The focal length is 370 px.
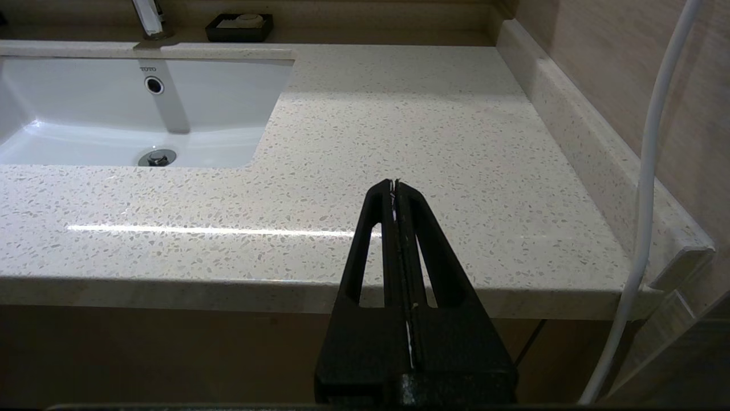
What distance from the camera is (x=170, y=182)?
32.4cm

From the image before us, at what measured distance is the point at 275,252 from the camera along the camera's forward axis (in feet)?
0.864

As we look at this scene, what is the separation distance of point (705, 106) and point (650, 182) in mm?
53

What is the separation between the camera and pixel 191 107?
61.4cm

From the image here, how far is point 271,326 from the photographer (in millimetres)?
305

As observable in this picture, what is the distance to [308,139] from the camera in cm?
37.3

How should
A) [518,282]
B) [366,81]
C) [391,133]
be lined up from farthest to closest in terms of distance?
[366,81] > [391,133] > [518,282]

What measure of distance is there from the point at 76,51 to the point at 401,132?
0.557 m

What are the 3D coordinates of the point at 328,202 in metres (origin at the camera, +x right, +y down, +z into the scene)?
(-0.032, -0.004, 0.302)

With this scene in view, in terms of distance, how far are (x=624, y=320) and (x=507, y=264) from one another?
0.083 metres

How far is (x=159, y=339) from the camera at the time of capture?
1.095 feet

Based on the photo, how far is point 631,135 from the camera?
28.5 cm

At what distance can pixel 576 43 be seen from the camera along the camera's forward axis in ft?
1.180

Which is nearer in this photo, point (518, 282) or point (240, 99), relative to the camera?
point (518, 282)

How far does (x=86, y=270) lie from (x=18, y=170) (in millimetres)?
169

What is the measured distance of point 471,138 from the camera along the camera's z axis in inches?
14.54

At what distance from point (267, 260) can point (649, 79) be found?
1.006ft

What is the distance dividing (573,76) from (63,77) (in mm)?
745

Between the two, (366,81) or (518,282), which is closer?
(518,282)

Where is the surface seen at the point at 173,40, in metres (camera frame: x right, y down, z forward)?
(-0.314, -0.269, 0.588)

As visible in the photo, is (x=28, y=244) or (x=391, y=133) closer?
(x=28, y=244)

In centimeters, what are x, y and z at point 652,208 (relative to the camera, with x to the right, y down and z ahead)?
(18.6, 0.1, 23.6)

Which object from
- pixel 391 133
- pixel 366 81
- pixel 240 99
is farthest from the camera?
pixel 240 99
